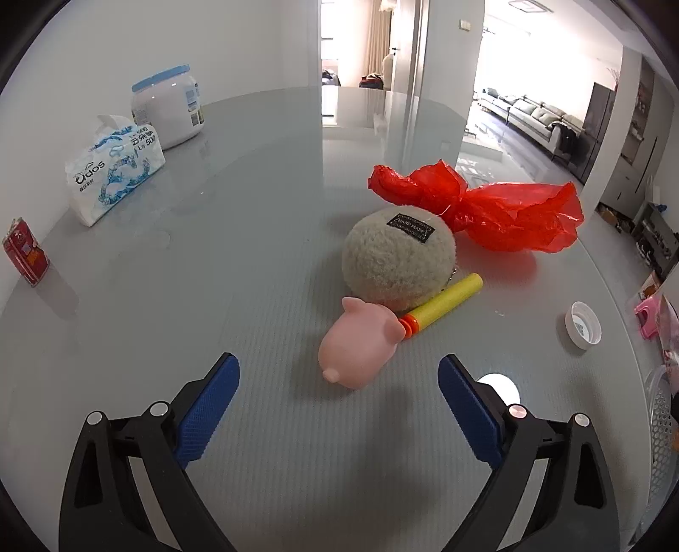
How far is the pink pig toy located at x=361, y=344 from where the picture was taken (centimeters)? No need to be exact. 11
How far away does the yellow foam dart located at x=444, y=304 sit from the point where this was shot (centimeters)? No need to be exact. 15
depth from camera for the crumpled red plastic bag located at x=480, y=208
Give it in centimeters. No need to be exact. 17
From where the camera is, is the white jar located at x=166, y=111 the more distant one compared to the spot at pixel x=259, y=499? Yep
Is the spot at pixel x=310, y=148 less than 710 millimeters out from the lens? Yep
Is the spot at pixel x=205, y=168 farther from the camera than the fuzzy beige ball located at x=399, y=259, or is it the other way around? spot at pixel x=205, y=168
